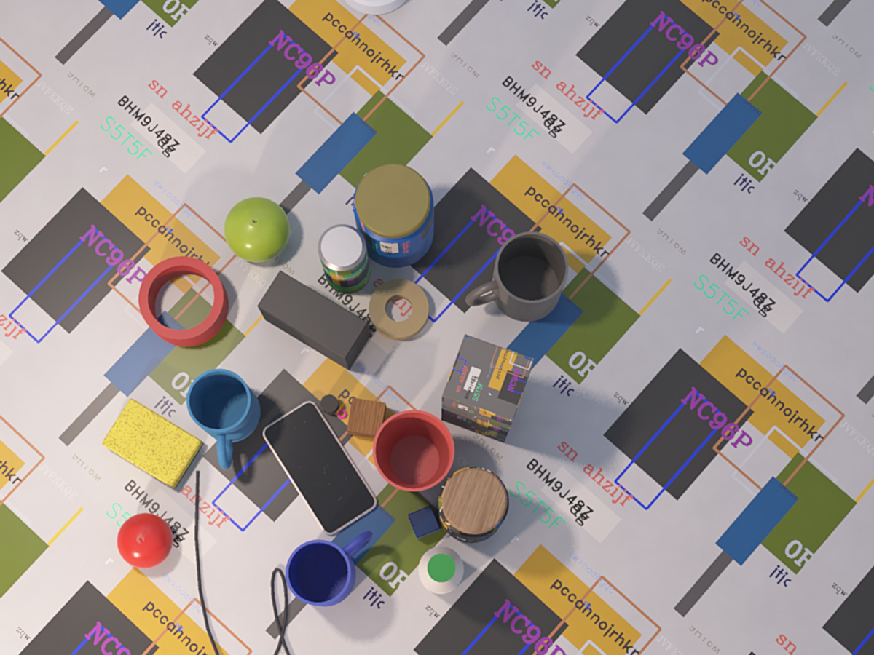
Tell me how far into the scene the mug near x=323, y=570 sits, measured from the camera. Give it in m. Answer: 1.80 m
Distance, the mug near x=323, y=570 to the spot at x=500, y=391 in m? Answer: 0.33 m
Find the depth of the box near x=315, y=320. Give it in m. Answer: 1.77 m
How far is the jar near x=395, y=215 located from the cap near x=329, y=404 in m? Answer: 0.24 m
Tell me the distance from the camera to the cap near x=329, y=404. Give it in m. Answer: 1.82 m
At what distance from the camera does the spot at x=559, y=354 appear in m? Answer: 1.86 m
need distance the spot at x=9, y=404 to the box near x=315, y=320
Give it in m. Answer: 0.38 m
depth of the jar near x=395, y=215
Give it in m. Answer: 1.73 m
